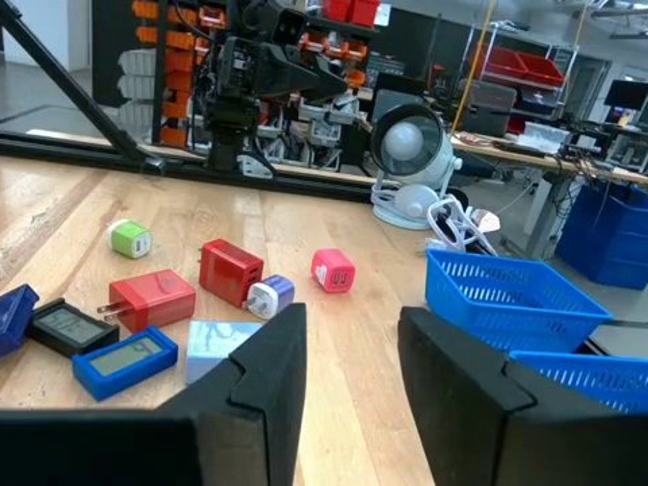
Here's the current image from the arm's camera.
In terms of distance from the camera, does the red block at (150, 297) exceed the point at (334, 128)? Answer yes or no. No
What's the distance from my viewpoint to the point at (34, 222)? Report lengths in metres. I'd say 0.476 m.
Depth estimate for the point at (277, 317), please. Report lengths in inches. It's 3.7 in away.
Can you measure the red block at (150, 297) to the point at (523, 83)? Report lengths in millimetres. Around 4034 mm, point to point.
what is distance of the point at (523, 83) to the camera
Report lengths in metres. Roughly 3.687 m from the viewpoint.
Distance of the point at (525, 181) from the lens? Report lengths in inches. It's roughly 178.7 in from the lens.
